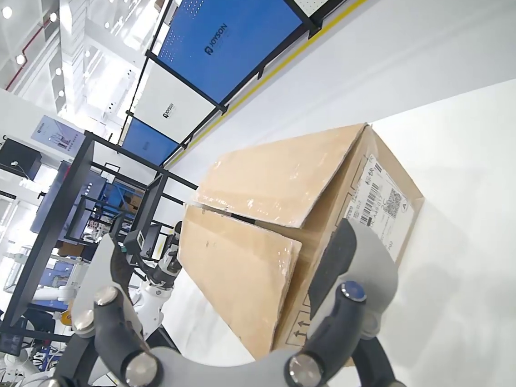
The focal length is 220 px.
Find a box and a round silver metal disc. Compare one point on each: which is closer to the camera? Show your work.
Box: at (267, 212), depth ≈ 23.3 cm
Round silver metal disc: at (305, 372), depth ≈ 5.5 cm
Depths: 5.5 < 23.3
Answer: round silver metal disc
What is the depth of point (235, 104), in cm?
281.2
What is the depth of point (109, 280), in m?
0.089
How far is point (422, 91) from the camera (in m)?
0.927
